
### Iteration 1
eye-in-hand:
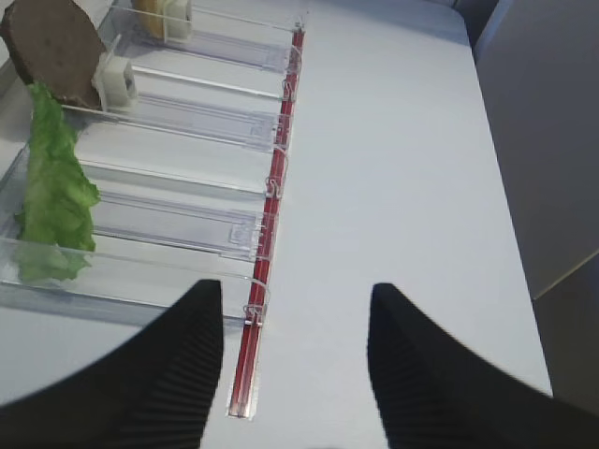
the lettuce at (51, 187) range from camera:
25 cm
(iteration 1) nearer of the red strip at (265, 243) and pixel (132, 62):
The red strip at (265, 243)
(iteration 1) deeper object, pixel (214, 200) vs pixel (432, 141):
Pixel (432, 141)

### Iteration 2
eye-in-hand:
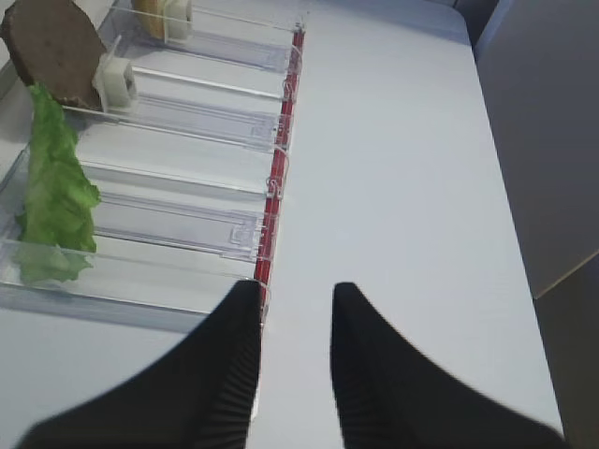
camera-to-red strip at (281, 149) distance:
39 cm
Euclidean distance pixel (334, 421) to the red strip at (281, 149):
21 cm
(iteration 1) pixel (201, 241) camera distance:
33 cm
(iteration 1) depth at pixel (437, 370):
8 cm
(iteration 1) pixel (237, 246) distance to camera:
33 cm
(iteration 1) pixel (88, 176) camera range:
34 cm
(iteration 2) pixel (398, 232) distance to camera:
36 cm
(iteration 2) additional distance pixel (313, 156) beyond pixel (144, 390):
33 cm
